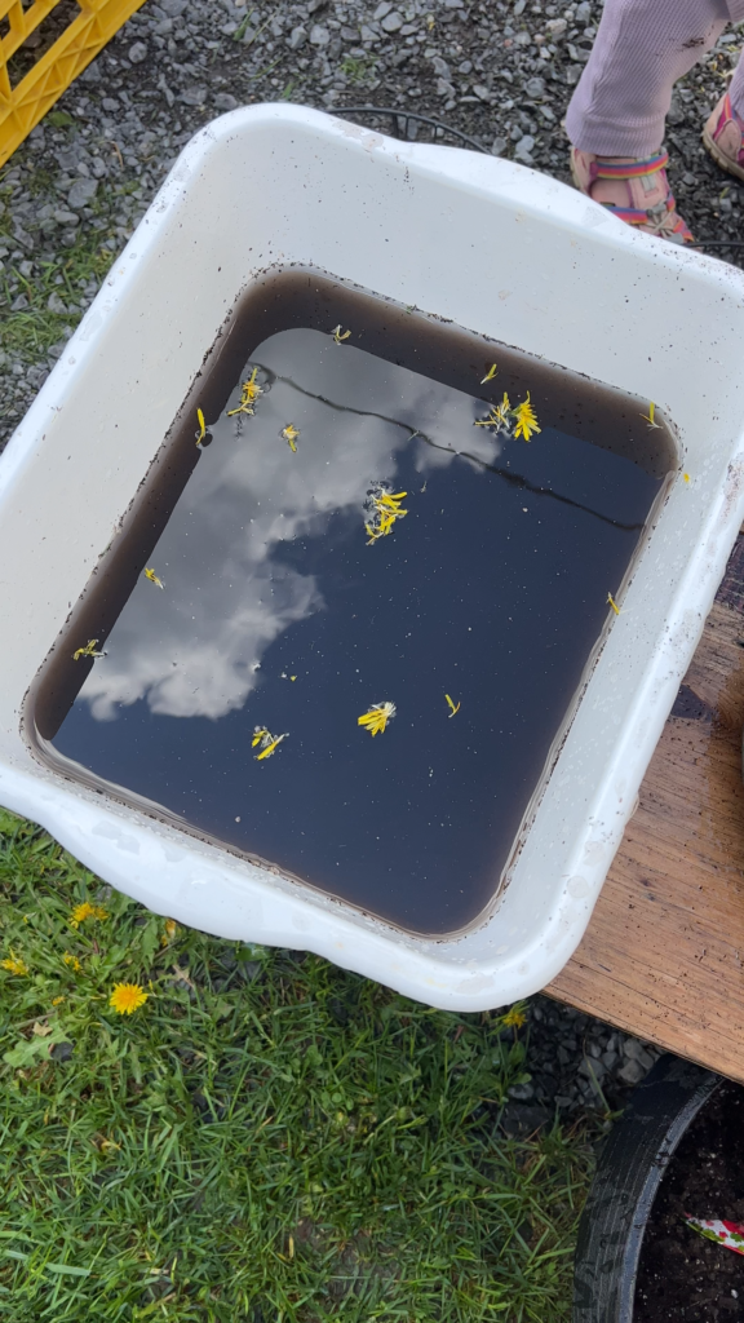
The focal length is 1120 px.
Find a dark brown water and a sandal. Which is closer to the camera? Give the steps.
Dark brown water: pixel (358, 601), depth ≈ 70.8 cm
Sandal: pixel (632, 190), depth ≈ 79.7 cm
Comparison: 70.8 < 79.7
Closer: dark brown water
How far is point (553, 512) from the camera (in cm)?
71.5
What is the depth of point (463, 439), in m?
0.730
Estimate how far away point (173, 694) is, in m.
0.697
